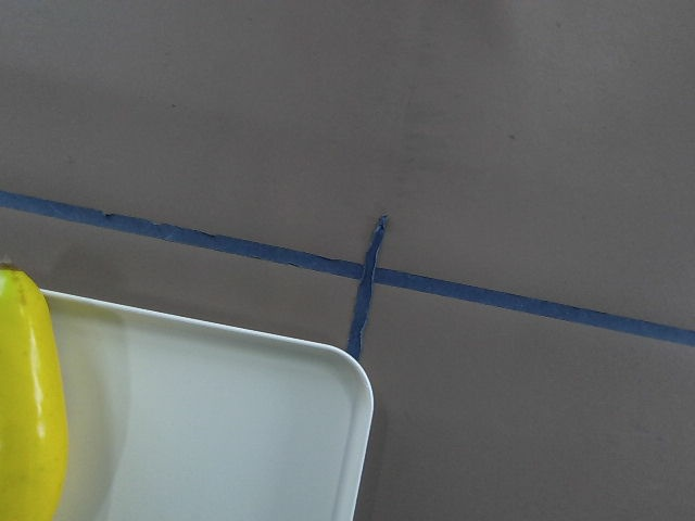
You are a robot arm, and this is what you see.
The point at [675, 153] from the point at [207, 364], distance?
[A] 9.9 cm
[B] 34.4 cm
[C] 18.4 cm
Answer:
B
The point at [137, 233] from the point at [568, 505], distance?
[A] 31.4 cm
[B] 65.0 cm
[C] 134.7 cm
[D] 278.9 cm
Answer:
A
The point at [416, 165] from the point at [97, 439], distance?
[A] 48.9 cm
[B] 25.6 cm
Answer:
B
